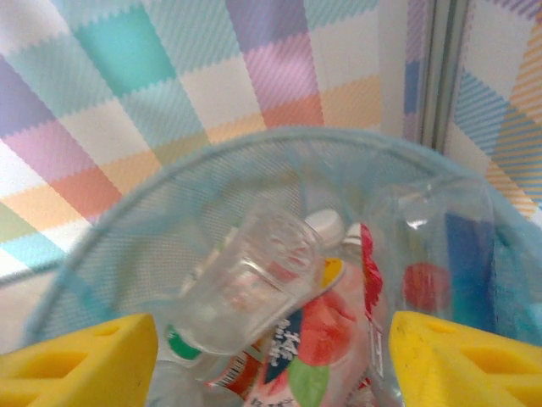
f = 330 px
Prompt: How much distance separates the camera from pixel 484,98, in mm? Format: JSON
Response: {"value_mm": 410}

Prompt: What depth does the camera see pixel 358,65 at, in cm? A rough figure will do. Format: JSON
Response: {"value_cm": 46}

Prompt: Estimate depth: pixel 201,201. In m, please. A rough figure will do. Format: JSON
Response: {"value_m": 0.27}

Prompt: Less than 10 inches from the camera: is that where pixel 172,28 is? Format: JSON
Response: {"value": false}

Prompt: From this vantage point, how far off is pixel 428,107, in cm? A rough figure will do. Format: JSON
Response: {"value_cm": 50}

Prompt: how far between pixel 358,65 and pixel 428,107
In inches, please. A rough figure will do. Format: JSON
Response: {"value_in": 5}

